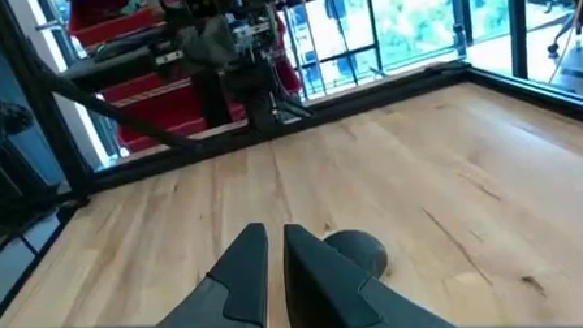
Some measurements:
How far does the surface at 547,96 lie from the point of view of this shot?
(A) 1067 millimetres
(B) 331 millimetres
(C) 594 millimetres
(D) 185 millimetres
C
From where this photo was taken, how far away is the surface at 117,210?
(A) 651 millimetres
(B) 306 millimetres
A
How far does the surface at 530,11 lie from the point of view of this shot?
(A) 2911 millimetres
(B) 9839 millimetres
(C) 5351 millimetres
A
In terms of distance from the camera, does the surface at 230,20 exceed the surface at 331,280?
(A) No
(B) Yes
B
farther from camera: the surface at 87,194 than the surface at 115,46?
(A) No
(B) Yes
A
